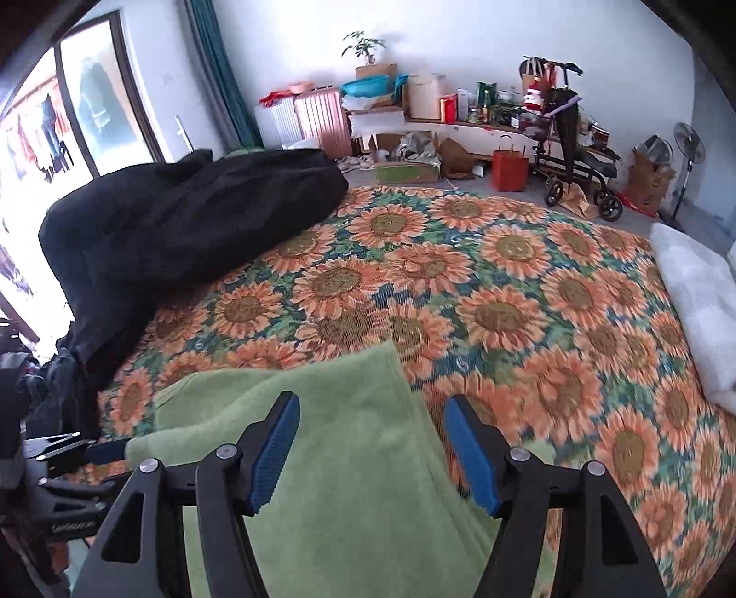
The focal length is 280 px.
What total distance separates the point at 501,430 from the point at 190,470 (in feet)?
0.541

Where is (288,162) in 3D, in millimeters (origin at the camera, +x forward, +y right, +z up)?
(301, -103, 198)

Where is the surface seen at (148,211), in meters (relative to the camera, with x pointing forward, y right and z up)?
(0.220, -0.245, 0.120)

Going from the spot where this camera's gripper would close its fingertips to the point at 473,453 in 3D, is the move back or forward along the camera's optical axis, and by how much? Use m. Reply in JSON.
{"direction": "back", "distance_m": 0.051}

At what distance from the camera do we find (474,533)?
0.104 metres

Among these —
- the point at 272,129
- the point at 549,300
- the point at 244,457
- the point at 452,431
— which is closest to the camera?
the point at 244,457

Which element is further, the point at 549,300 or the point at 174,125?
the point at 174,125

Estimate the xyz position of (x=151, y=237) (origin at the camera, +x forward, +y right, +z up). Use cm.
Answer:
(21.7, -22.9, 8.7)

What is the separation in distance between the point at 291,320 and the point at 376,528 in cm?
16.9

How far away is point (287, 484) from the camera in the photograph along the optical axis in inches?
5.17

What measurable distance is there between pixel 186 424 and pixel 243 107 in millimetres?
2908

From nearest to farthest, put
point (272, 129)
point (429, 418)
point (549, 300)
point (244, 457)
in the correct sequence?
point (244, 457) < point (429, 418) < point (549, 300) < point (272, 129)

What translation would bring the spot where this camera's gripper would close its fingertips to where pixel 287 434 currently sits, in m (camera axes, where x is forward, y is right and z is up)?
(-0.032, -0.033, -0.007)

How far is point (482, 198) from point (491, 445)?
0.312m

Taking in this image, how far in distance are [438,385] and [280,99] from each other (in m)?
2.581

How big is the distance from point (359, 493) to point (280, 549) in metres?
0.057

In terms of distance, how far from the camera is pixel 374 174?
67.75 inches

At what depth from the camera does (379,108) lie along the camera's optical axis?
1.444 metres

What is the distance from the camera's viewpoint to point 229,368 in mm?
186

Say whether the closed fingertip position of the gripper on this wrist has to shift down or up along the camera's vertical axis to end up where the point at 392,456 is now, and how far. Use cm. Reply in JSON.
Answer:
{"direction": "down", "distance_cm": 3.6}

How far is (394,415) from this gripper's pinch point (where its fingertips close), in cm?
3.1

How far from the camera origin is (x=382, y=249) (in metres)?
0.262

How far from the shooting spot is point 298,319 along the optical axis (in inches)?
8.89

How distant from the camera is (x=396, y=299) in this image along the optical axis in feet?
0.735

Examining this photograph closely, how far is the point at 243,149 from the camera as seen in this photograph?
2.058 meters

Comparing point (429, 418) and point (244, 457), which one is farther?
point (429, 418)

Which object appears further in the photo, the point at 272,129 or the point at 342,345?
the point at 272,129
